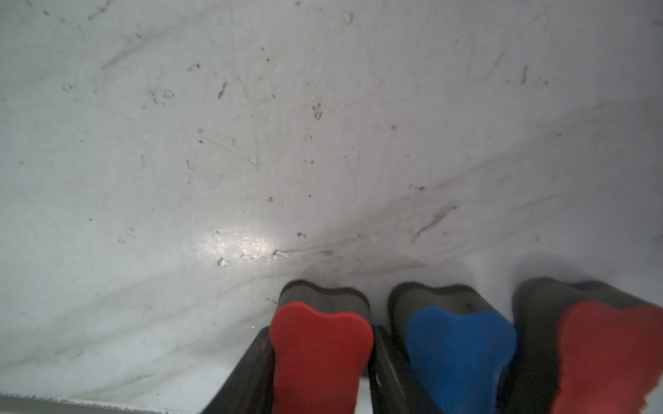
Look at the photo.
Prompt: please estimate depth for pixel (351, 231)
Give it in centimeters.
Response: 9.2 centimeters

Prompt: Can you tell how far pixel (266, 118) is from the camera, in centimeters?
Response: 8.6 centimeters

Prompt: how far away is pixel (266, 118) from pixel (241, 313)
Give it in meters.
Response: 0.077 meters

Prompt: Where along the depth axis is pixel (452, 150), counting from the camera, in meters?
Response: 0.084 meters

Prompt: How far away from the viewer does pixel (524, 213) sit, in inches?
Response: 3.4 inches

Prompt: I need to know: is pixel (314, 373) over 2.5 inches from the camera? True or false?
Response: true

